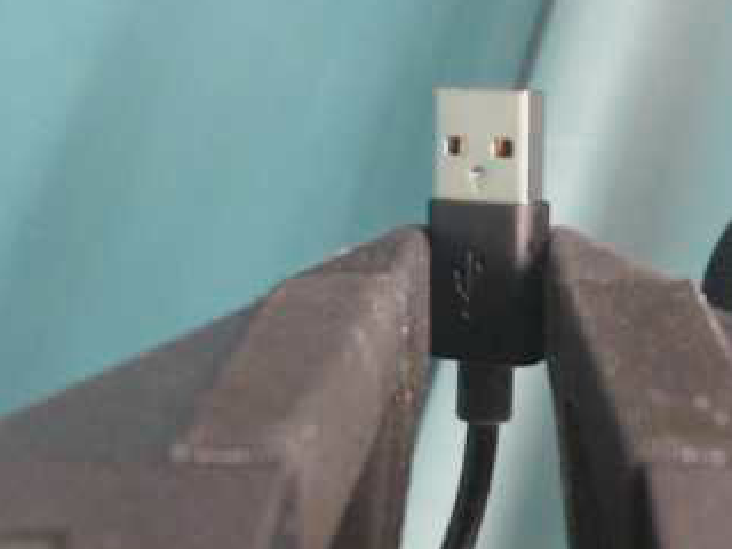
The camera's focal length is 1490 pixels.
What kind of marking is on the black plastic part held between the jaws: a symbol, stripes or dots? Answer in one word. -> Symbol
Figure out whether the USB @ (x=486, y=211) or the spot at (x=168, y=520) is nearer the camera. Reply in plain English. -> That's the spot at (x=168, y=520).
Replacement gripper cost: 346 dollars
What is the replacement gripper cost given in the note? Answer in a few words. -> 346 dollars
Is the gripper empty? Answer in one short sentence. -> No, it is holding something.
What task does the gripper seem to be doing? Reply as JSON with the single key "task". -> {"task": "holding a USB plug between the gripper fingers"}
